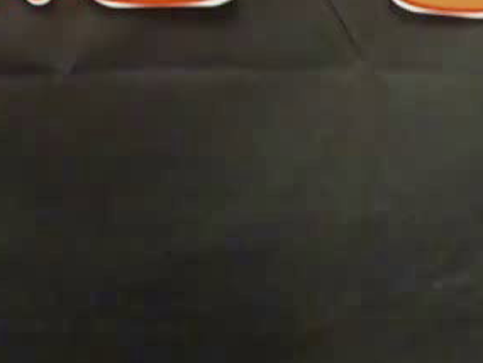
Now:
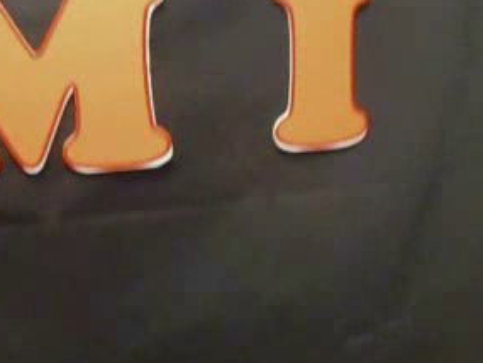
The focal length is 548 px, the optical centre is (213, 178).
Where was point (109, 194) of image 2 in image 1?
[147, 41]
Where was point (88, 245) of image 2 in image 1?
[112, 112]
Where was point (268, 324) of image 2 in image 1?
[345, 246]
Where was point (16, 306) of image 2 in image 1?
[11, 189]
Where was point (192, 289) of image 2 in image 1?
[249, 186]
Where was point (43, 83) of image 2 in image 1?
out of view
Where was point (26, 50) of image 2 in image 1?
out of view
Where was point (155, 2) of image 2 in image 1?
out of view
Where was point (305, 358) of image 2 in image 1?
[385, 296]
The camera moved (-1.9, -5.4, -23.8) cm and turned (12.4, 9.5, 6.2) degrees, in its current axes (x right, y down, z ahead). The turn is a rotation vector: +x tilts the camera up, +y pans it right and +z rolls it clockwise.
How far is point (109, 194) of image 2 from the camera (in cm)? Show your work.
Match in image 1: (147, 41)
Lens distortion: too large to triangulate
Estimated depth ≈ 78.2 cm
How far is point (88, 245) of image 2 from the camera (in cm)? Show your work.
Match in image 1: (112, 112)
Lens distortion: too large to triangulate
Estimated depth ≈ 79.0 cm
